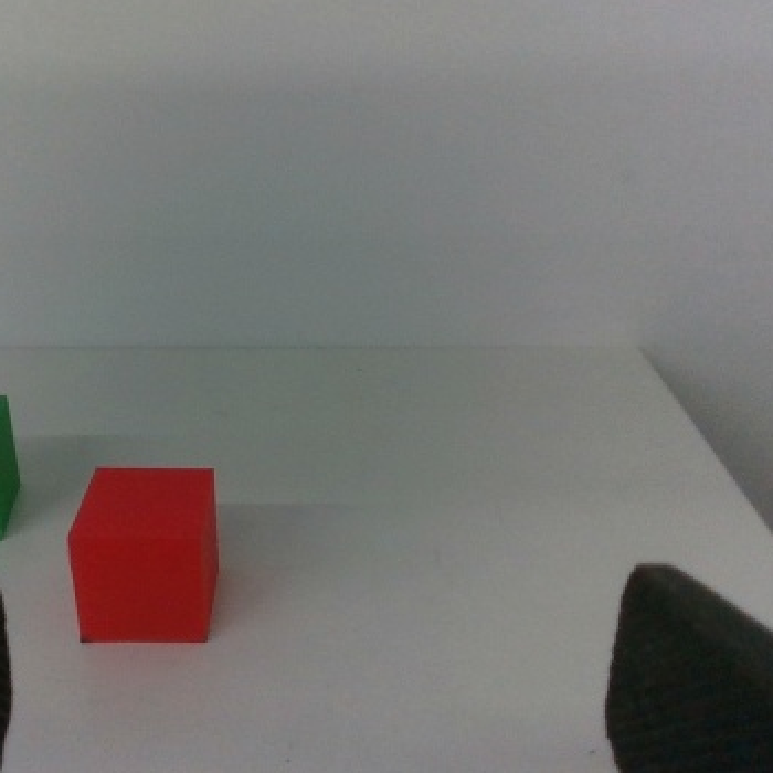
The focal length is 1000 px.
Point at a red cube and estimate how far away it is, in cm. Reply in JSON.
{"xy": [146, 520], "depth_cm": 38.5}
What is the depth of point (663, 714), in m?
0.105
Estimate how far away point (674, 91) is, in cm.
57.7
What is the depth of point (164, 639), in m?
0.396
